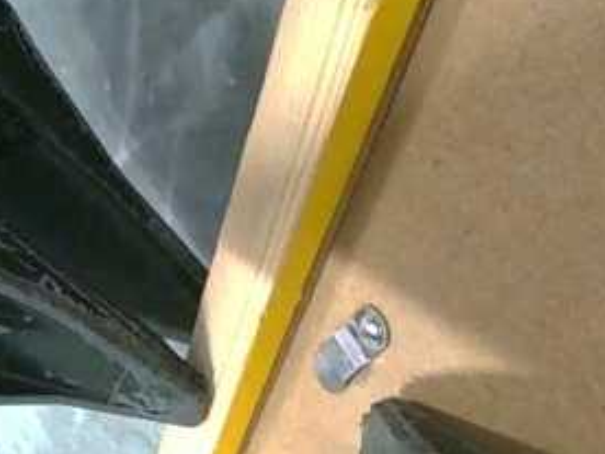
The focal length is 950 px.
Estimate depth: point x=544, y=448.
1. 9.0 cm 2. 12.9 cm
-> 2. 12.9 cm
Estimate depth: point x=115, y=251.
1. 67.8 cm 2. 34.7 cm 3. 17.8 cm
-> 3. 17.8 cm
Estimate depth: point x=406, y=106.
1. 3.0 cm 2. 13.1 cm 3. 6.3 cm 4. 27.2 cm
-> 2. 13.1 cm
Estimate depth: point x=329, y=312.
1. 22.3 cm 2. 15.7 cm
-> 2. 15.7 cm
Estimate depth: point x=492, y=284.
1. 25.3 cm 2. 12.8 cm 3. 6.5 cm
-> 2. 12.8 cm
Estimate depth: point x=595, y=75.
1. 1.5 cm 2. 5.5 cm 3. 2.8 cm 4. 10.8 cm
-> 4. 10.8 cm
